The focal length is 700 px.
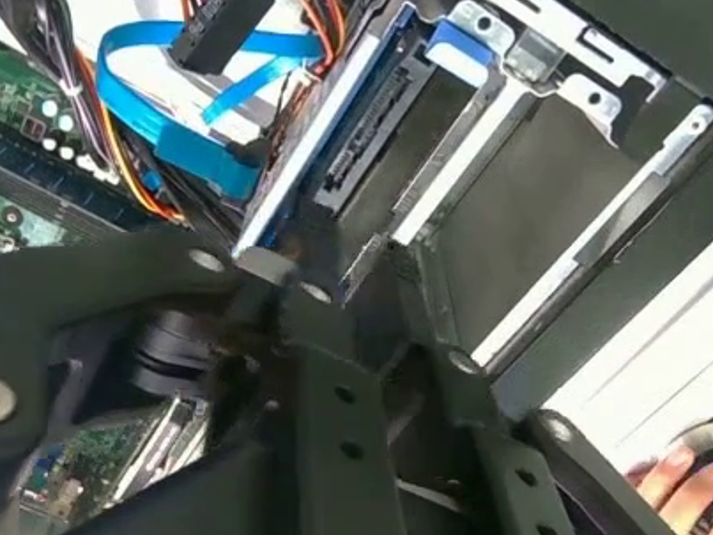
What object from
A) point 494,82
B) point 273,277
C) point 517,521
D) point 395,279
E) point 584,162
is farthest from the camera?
point 584,162

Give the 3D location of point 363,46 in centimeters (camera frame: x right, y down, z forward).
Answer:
(0.2, -6.0, 19.4)

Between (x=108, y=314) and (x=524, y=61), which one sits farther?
(x=524, y=61)

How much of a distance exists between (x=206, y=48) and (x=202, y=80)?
0.610ft

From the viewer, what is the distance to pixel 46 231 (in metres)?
0.368

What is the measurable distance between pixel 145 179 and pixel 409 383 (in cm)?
21.9

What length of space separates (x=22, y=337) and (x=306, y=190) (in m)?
0.141

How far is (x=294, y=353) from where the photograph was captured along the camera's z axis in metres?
0.098

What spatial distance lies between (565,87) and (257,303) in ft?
0.378

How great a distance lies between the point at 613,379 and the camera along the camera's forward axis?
43.9 centimetres

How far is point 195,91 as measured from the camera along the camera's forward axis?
13.42 inches

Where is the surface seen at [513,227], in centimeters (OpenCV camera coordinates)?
(6.3, -1.6, 29.1)

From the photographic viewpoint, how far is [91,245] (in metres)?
0.102

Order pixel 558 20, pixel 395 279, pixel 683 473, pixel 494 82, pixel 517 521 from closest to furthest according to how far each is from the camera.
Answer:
pixel 517 521 < pixel 395 279 < pixel 558 20 < pixel 494 82 < pixel 683 473

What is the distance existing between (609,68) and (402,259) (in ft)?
0.233

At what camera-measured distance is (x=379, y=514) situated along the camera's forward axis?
7.6cm

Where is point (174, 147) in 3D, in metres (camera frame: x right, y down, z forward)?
(-0.043, -0.028, 0.163)

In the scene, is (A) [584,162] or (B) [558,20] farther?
(A) [584,162]

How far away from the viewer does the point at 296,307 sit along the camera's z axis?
0.374 ft

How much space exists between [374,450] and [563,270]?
13.4 cm

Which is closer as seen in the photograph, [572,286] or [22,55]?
[572,286]

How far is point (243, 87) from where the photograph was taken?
277mm

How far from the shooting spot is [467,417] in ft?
0.373
